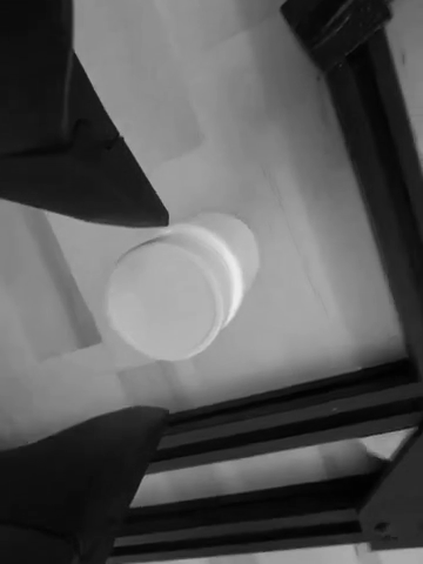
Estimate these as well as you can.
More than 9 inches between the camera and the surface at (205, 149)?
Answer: no
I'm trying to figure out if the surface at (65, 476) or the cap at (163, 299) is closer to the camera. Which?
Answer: surface at (65, 476)
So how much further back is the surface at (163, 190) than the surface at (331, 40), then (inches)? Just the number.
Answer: 1.9
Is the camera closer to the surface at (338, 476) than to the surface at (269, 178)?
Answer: no
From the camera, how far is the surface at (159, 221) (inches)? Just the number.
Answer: 4.0
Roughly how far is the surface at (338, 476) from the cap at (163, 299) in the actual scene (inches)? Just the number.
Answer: 5.6
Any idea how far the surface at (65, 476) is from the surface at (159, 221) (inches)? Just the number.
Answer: 2.5
